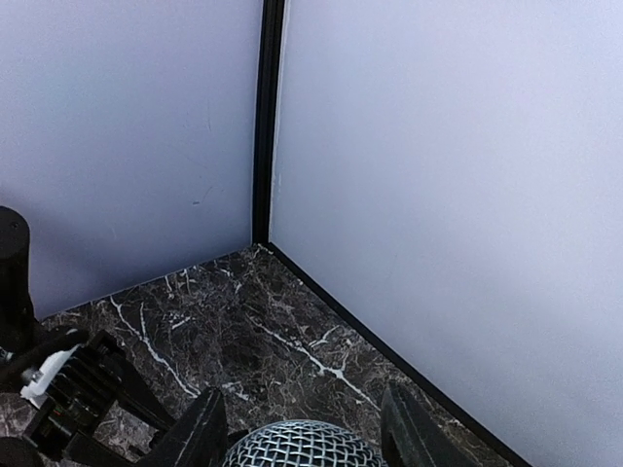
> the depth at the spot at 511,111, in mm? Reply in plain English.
Close to 296 millimeters.
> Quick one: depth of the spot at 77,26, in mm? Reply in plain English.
Maybe 354 millimeters.
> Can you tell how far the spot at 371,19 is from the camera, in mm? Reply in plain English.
Roughly 396 millimeters from the viewpoint.
